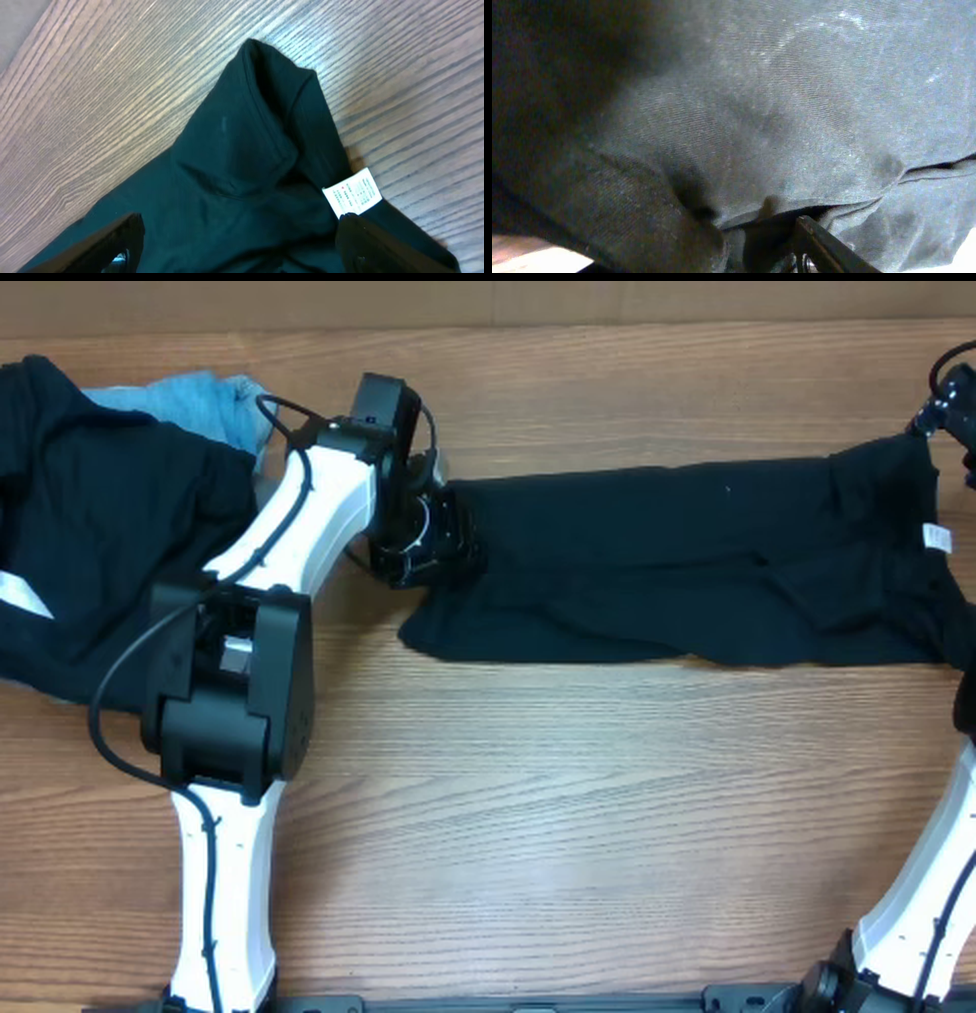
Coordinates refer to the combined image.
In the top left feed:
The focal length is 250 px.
Q1. So how far away from us is the white tag seen at (x=354, y=194) in this picture?
A1. 17.7 centimetres.

Q2. How wide does the hand have to open to take the white tag seen at (x=354, y=194)?
A2. 3.7 centimetres.

